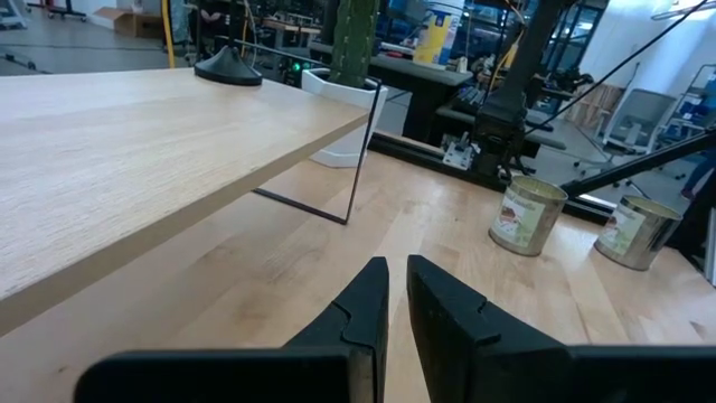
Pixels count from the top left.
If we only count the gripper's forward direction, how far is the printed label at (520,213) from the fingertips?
roughly 34.7 cm
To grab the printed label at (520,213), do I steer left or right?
right
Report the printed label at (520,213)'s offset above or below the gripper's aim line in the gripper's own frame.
11.6 cm down
